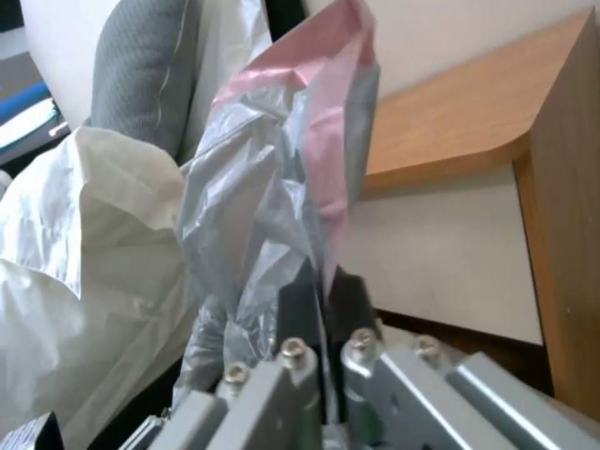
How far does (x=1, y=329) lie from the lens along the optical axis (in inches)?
14.21

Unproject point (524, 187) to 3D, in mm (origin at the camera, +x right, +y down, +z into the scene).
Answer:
(185, -24, 248)

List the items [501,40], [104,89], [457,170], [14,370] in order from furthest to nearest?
[104,89] → [501,40] → [14,370] → [457,170]

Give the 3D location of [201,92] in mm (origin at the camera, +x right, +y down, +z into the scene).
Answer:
(-221, -224, 671)

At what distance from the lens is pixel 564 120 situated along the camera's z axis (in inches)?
11.74

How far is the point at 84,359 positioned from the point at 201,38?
0.516m

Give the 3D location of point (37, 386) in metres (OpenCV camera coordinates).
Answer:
(-0.320, 0.146, 0.364)

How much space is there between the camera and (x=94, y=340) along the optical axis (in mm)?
397

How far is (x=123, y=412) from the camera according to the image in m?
0.438

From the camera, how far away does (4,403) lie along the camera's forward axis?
0.348m

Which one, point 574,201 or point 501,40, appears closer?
point 574,201

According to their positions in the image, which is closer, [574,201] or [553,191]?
[553,191]

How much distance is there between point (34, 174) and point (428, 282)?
48.1 cm

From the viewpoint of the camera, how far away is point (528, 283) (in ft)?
0.909

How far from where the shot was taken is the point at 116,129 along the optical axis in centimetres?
57.3

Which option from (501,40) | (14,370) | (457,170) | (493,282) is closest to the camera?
(457,170)

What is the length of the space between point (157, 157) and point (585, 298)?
565mm

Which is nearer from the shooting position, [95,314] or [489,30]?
[95,314]

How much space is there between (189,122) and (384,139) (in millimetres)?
468

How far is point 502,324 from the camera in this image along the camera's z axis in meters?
0.312

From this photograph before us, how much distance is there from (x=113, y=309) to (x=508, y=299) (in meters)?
0.476

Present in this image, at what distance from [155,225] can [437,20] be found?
53.5 cm

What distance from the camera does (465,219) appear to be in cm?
28.9
